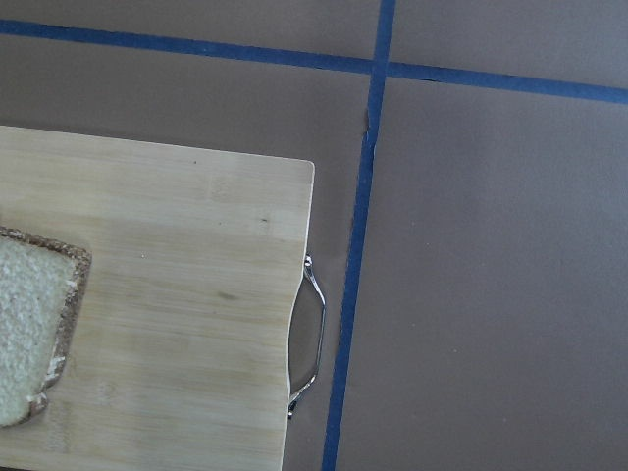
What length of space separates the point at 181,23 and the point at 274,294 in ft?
0.662

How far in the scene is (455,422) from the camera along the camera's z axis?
0.328 meters

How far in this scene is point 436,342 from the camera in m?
0.326

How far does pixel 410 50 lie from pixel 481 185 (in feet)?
0.352

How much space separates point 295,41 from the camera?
1.044ft

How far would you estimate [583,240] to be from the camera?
12.66 inches

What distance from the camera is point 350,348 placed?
326 millimetres

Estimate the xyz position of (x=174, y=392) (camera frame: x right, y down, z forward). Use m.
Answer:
(-0.099, 0.111, 0.318)

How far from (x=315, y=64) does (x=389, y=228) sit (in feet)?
0.415

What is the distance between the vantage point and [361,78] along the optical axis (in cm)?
31.9

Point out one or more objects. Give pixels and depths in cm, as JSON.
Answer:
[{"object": "metal handle", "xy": [321, 333], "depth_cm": 32.5}]

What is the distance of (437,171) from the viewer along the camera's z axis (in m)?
0.321

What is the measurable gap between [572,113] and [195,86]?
266 mm

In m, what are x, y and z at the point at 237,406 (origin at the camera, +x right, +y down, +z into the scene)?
(-0.054, 0.121, 0.318)

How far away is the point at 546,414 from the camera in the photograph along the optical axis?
0.326 m
